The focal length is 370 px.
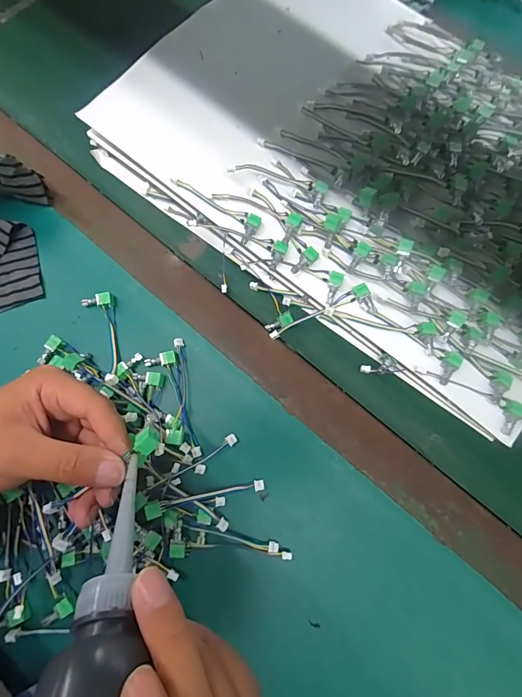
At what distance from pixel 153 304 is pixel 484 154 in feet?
1.151

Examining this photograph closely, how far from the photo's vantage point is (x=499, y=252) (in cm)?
33.1

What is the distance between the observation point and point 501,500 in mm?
320

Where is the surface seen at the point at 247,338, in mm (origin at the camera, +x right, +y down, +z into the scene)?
(-13, -9, 342)

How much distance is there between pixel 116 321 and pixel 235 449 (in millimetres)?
164

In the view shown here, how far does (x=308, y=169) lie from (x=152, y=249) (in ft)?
0.561

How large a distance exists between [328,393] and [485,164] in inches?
10.54

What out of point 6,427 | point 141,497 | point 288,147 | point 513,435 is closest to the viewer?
point 6,427

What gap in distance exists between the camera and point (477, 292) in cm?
31.4

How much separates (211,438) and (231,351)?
0.079 meters

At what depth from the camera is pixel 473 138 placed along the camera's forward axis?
1.178 ft

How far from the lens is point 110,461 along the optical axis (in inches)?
8.59

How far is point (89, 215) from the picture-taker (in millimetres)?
381

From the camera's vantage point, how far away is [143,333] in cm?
33.9

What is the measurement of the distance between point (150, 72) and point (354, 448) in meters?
0.424

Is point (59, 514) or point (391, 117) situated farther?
point (391, 117)

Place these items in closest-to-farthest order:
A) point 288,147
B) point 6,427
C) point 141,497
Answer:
point 6,427 → point 141,497 → point 288,147

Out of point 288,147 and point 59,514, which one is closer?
point 59,514

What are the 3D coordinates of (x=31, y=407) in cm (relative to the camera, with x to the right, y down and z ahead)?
(-14.3, 3.7, 22.8)

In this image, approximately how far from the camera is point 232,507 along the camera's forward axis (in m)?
0.303

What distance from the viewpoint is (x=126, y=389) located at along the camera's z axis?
31.9cm

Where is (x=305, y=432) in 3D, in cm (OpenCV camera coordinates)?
(3.8, 7.3, 31.9)

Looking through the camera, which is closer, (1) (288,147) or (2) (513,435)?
(2) (513,435)
